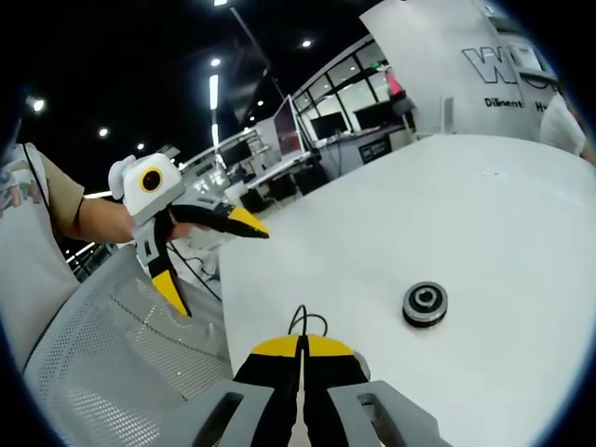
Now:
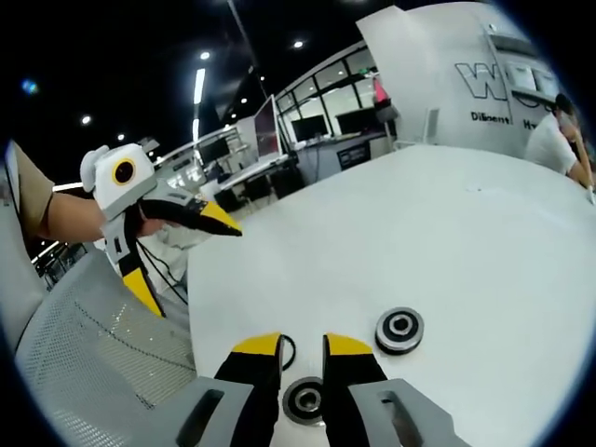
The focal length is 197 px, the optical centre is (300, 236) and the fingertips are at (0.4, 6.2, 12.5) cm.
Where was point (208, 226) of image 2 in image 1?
[236, 229]
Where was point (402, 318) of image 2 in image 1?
[427, 291]
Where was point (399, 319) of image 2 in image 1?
[424, 292]
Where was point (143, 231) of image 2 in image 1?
[174, 234]
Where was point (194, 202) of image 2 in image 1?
[221, 206]
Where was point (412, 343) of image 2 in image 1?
[437, 314]
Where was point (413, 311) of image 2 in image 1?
[437, 284]
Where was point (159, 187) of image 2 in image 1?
[188, 193]
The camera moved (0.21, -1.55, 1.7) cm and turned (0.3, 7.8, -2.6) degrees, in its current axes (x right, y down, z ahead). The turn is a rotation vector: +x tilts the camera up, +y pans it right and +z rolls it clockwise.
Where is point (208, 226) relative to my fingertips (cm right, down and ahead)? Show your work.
Match in image 1: (236, 229)
Lens distortion: small
With the camera's turn undone = (236, 229) rotated by (-0.3, -7.8, 2.6) degrees = (205, 226)
Disparity in x = 205 - 208 = -3 px, too small to triangulate
Estimated depth ≈ 18.2 cm
Right of the camera ≈ -9.2 cm
Down from the camera ≈ -0.9 cm
From the fingertips = (right, down, depth) - fingertips = (-9.2, -0.9, 18.2) - (0.4, 6.2, 12.5) = (-9.6, -7.1, 5.7) cm
Between the fingers? no
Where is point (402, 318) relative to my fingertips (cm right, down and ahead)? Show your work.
Match in image 1: (427, 291)
Lens distortion: too large to triangulate
Estimated depth ≈ 14.0 cm
Right of the camera ≈ 8.6 cm
Down from the camera ≈ 6.9 cm
From the fingertips = (right, down, depth) - fingertips = (8.6, 6.9, 14.0) - (0.4, 6.2, 12.5) = (8.2, 0.7, 1.5) cm
Between the fingers? no
